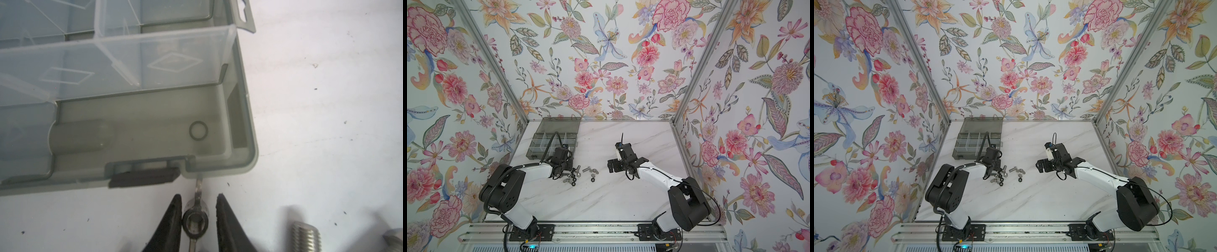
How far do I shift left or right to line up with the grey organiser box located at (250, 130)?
The left/right displacement of the grey organiser box located at (250, 130) relative to the tool tip is 2.7 cm to the right.
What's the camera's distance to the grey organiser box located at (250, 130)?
As far as I can tell, the grey organiser box located at (250, 130) is 7.1 cm from the camera.
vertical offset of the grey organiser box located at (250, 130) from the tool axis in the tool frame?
In the eye-in-hand camera, the up/down gap between the gripper's aim and the grey organiser box located at (250, 130) is 5.2 cm up.
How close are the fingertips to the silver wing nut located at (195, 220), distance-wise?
The Euclidean distance from the gripper fingertips to the silver wing nut located at (195, 220) is 0.9 cm.
